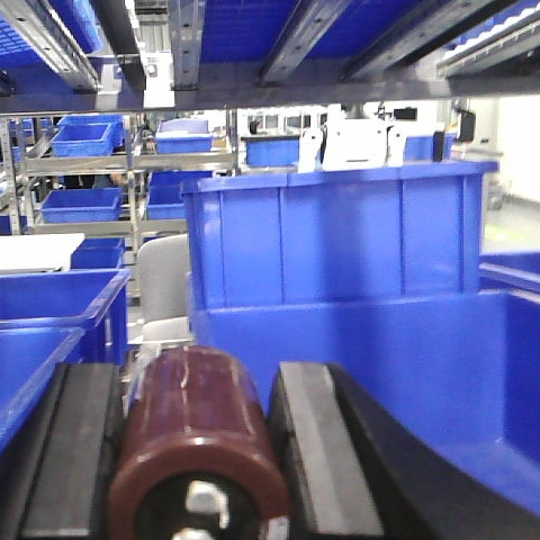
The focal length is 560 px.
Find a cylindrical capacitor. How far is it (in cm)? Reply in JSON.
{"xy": [197, 473], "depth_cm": 8.9}
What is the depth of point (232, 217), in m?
0.61
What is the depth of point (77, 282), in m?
1.03
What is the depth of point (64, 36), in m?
0.67
